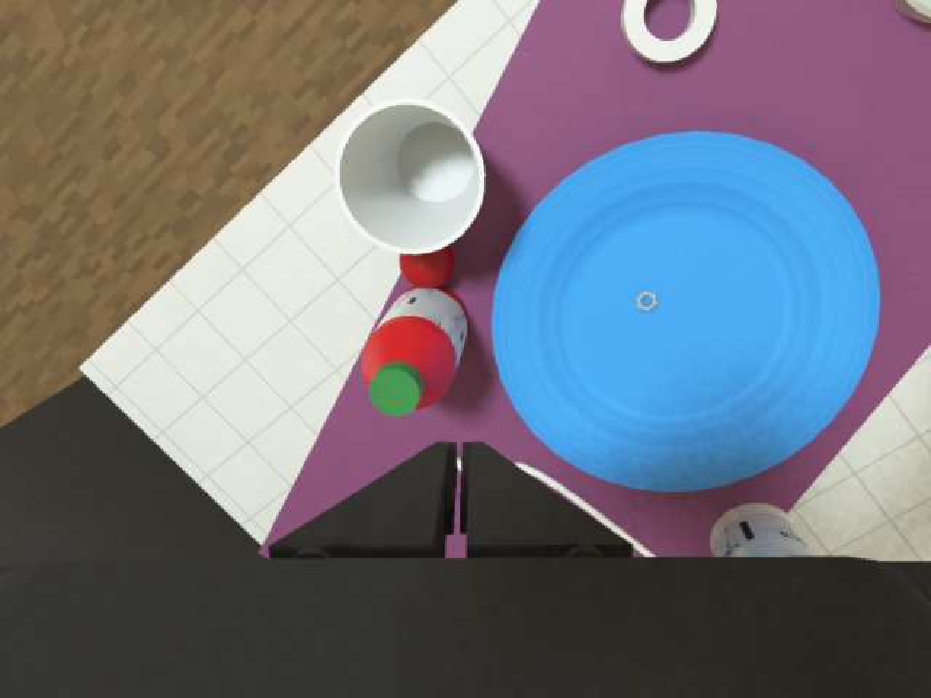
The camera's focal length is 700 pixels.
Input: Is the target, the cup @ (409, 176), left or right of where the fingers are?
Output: Left, that's it.
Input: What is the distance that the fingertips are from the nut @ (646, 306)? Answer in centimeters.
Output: Around 39.3 cm, I'd say.
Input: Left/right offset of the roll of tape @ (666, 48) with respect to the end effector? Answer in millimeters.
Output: 123 mm right to line up with the roll of tape @ (666, 48).
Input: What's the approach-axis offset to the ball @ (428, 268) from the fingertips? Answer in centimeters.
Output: 34.8 cm.
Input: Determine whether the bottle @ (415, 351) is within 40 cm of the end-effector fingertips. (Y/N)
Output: Y
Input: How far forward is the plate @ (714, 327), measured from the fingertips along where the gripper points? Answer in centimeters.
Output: Roughly 36.5 cm ahead of the tips.
